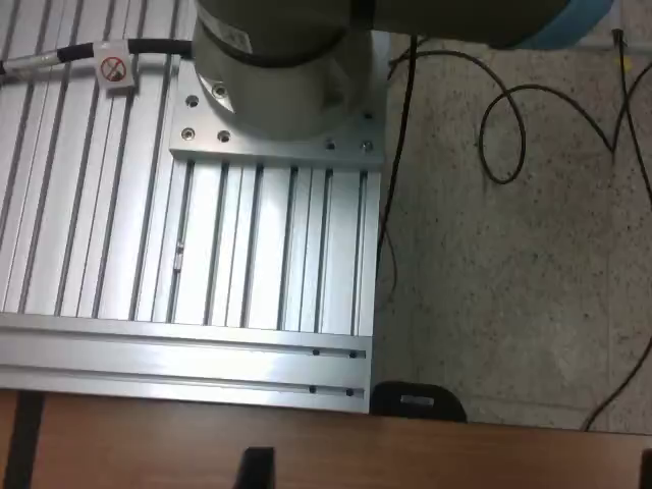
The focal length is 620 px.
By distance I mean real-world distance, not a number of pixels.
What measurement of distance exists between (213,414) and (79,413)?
11.5cm

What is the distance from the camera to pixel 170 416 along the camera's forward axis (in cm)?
54.3

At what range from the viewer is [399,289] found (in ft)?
4.329

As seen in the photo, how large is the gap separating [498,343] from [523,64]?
65.0 cm

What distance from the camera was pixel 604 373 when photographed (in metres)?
1.278

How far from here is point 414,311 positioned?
4.290 ft

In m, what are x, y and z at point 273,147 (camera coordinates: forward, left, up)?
(0.524, 0.043, 0.084)

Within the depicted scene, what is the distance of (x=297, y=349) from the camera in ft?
1.655

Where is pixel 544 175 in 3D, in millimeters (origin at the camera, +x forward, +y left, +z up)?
(1384, -484, 156)

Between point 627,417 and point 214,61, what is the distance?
1.148m

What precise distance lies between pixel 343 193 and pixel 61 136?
0.251m

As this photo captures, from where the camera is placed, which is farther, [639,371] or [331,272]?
[639,371]

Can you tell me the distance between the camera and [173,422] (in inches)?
21.35

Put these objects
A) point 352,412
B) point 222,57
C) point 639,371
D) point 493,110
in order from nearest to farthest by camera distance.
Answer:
point 222,57 → point 352,412 → point 639,371 → point 493,110

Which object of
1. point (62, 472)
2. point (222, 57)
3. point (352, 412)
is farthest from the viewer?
point (62, 472)

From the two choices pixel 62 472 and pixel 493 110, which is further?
pixel 493 110

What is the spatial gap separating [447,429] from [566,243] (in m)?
0.918

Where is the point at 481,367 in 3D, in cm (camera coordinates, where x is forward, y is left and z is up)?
(128.0, -32.0, -24.7)

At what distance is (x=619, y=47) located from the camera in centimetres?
143.1

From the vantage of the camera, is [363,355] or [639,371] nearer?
[363,355]

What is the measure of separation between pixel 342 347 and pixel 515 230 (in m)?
0.950

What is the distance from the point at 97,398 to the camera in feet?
1.793

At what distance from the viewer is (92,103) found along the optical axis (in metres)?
0.555
